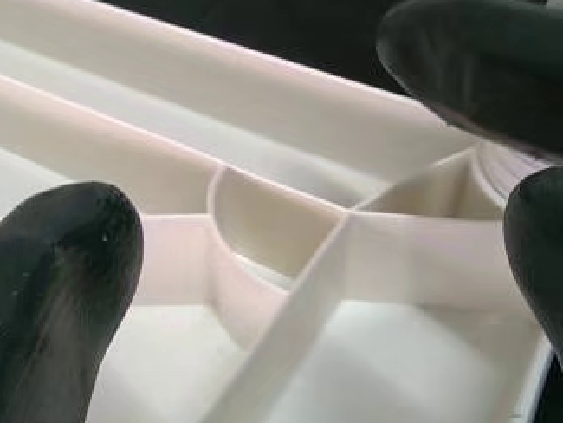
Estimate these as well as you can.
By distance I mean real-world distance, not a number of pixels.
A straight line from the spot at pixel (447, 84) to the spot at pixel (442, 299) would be 0.08 m long.
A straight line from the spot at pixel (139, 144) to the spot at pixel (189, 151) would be 0.02 m long.
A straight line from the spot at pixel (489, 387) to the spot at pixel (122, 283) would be 0.10 m long.
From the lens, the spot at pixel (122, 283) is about 0.09 m away.
